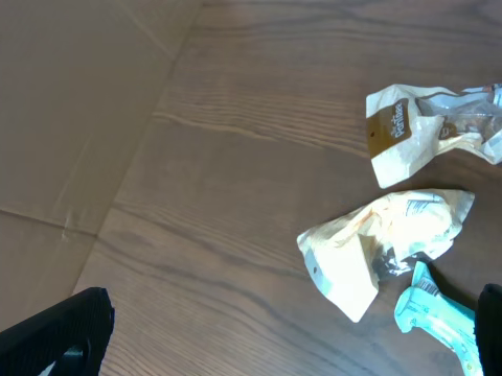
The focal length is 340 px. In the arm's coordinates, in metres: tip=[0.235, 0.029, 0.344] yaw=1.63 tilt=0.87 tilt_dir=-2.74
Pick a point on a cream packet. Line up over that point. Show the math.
Cream packet: pixel (494, 120)
Spot straight below the gripper: (380, 312)
Offset right in the image: about 0.147 m
Offset up in the image: about 0.203 m
Image right, in the arm's axes = (cos(yaw), sin(yaw)) = (cos(1.63), sin(1.63)) = (-0.059, 0.998)
Image up, in the arm's axes = (-sin(yaw), cos(yaw)) = (-0.998, -0.059)
Move = offset right * image right + offset up * image up = 0.147 * (-0.059, 0.998) + 0.203 * (-0.998, -0.059) = (-0.211, 0.135) m
New position = tip + move = (0.235, 0.029) + (-0.211, 0.135) = (0.024, 0.164) m
Distance to move = sqrt((-0.211)^2 + 0.135^2) = 0.250 m
Lined up before moving (within 0.02 m)? 0.250 >= 0.02, so no
